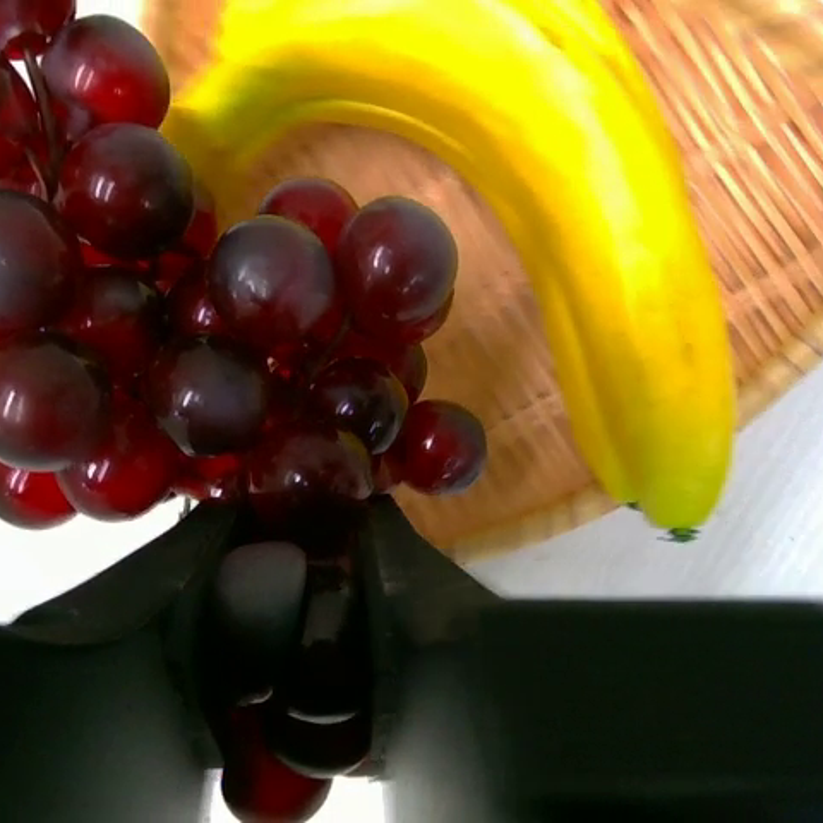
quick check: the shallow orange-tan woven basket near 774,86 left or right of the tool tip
right
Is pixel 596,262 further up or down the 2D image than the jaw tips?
up
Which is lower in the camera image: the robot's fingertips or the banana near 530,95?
the robot's fingertips
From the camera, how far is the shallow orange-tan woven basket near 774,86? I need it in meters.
about 0.171 m
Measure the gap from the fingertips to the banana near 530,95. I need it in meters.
about 0.098 m
